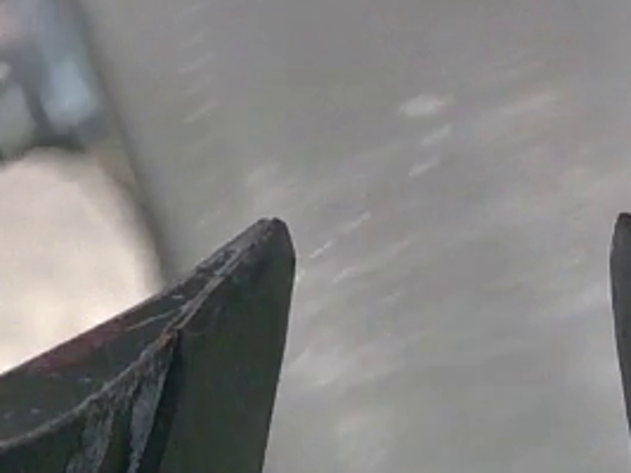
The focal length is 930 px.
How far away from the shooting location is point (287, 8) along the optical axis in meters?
0.312

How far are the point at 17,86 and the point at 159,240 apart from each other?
0.078 meters

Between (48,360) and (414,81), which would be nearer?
(48,360)

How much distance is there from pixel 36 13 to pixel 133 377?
0.284 m

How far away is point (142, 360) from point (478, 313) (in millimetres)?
235

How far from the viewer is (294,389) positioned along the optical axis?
0.355m

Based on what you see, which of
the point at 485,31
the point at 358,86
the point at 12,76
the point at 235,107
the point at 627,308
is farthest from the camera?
the point at 12,76

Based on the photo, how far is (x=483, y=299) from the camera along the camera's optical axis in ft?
1.034

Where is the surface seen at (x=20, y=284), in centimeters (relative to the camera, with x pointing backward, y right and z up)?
(-31.5, -9.1, -1.4)

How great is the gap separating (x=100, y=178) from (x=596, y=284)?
183mm

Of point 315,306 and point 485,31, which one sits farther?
point 315,306

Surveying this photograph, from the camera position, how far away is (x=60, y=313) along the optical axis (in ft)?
1.057

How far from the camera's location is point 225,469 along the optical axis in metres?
0.114

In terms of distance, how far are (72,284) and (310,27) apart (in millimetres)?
116

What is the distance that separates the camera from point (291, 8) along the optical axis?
1.020ft

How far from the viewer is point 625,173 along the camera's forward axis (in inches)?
11.16

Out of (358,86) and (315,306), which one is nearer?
(358,86)

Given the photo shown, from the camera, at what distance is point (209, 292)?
0.370 feet

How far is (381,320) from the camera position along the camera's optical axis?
33.3 centimetres

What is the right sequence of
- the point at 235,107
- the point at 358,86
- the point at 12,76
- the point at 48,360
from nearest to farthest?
the point at 48,360, the point at 358,86, the point at 235,107, the point at 12,76

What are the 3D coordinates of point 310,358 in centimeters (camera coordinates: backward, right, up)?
(-34.8, 0.0, -4.3)

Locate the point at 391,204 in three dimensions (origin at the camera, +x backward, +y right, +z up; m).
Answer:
(-0.318, 0.026, 0.011)
